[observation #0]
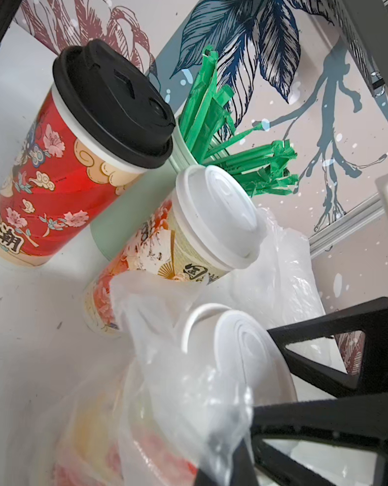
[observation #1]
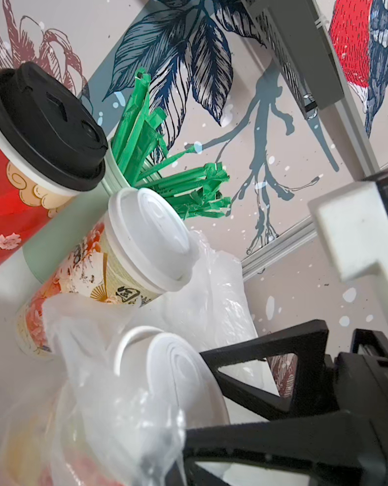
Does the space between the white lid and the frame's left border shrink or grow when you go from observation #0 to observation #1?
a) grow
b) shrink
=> b)
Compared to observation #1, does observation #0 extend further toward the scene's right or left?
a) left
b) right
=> a)
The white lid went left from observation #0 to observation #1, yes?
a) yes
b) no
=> a)
